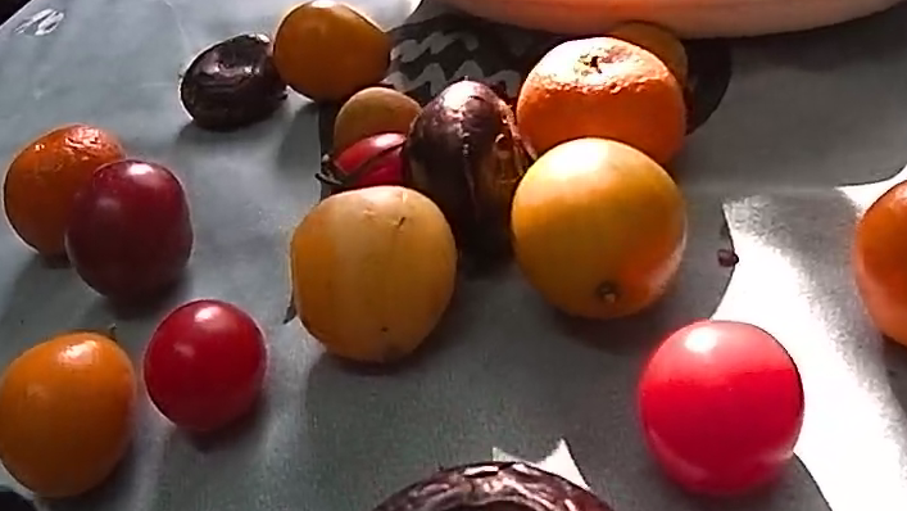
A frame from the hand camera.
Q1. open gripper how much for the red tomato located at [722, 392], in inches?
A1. I'd say 1.1 in.

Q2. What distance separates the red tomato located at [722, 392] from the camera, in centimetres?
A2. It's about 12.8 cm away.

